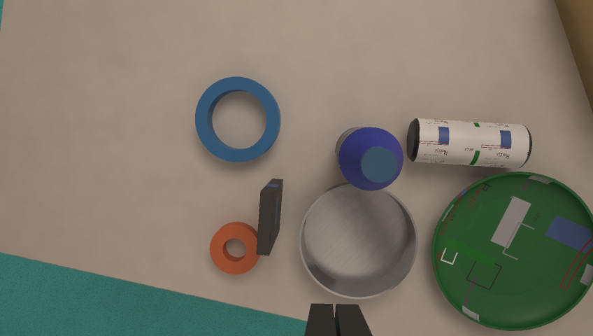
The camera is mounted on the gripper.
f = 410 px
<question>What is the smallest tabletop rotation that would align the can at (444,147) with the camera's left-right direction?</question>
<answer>roughly 3°</answer>
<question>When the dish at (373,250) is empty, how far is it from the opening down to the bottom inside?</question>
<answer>roughly 0.037 m</answer>
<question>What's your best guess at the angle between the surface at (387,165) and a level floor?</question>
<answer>roughly 0°</answer>
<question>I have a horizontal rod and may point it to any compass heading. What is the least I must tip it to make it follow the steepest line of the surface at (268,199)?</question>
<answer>roughly 0°</answer>
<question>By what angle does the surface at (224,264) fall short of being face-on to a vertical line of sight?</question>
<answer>roughly 0°</answer>
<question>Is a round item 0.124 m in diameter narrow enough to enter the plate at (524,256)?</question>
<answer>yes</answer>
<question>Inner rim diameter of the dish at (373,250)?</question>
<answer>roughly 0.141 m</answer>
